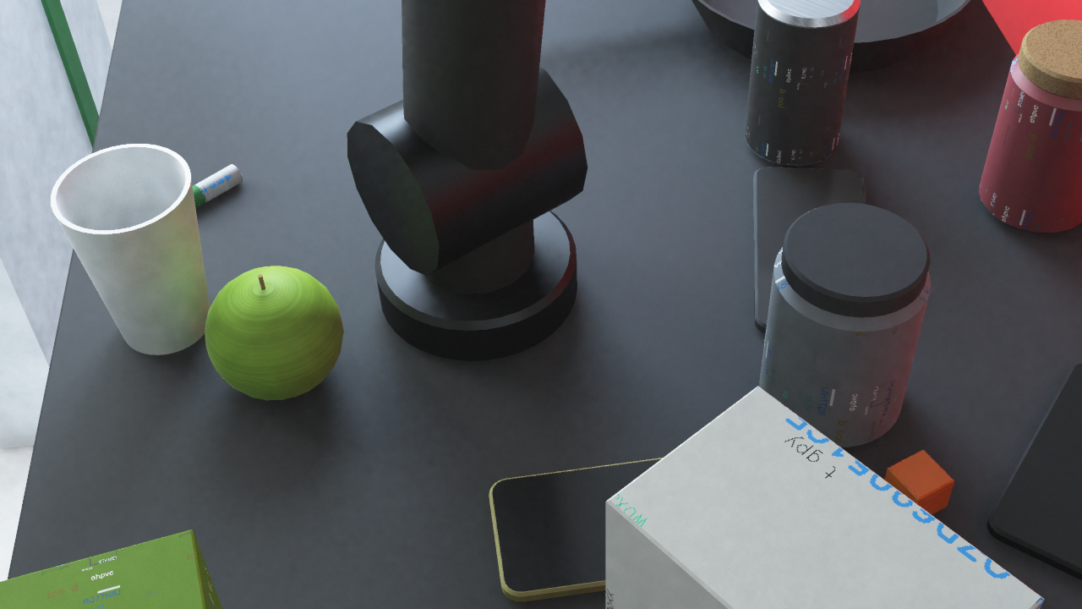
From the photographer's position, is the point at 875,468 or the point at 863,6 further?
the point at 863,6

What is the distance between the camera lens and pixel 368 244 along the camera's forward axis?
0.896 metres

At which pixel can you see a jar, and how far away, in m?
(845, 319), 0.688 m

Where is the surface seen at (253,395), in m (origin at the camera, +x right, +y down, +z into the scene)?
(-0.167, 0.053, 0.776)

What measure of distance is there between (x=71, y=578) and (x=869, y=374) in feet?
1.359

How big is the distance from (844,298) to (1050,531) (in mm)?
172

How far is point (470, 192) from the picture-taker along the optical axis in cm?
73.4

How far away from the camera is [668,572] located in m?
0.362

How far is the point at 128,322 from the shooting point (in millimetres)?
809

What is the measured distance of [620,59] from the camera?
40.68 inches

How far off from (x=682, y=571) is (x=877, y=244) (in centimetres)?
38.9

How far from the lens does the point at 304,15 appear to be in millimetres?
1091

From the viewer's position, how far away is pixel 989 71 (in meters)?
1.007

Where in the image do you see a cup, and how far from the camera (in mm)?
[142, 257], 762 mm

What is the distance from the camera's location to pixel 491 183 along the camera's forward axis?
2.428ft

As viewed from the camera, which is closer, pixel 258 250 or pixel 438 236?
pixel 438 236

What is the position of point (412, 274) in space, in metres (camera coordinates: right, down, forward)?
(-0.079, -0.019, 0.824)

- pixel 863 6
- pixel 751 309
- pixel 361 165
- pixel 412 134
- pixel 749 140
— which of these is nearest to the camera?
pixel 412 134

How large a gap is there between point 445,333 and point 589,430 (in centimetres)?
10.4
